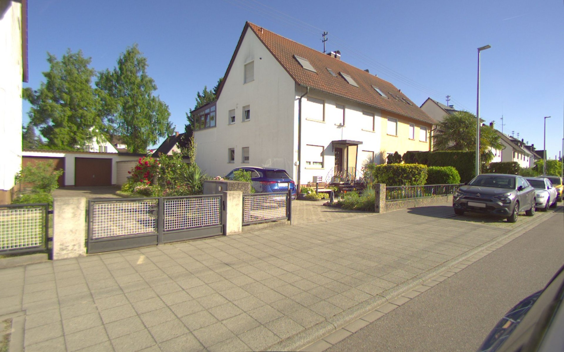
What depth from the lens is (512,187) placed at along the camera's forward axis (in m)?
9.60

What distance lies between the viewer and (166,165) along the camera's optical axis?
12245 mm

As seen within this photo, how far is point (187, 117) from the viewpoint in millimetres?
44096

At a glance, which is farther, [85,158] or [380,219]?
[85,158]

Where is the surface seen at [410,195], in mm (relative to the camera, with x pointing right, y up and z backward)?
(6220, -1031, -13674)

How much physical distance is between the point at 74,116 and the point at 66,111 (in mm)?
3029

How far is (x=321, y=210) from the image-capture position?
10.8 metres

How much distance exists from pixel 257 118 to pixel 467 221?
12.8 m

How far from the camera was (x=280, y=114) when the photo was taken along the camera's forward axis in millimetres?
16824

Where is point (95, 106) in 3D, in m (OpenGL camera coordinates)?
(-21.67, 7.56, -34.59)

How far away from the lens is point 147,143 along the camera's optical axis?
3937cm

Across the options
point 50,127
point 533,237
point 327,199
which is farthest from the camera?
point 50,127

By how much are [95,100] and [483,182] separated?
38.5 meters

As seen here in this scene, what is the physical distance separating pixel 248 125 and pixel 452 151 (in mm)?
13081

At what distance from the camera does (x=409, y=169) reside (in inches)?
604

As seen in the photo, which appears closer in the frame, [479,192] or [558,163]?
[479,192]

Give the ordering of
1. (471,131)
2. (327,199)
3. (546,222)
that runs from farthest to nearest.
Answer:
(471,131), (327,199), (546,222)

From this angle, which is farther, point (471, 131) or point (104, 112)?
point (104, 112)

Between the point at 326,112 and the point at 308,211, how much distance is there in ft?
28.4

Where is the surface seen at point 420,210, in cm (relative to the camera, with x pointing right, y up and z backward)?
(537, -136, -1101)

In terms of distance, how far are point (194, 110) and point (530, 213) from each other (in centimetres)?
2342

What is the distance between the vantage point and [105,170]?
75.2 ft

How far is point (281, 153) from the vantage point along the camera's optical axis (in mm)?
16727
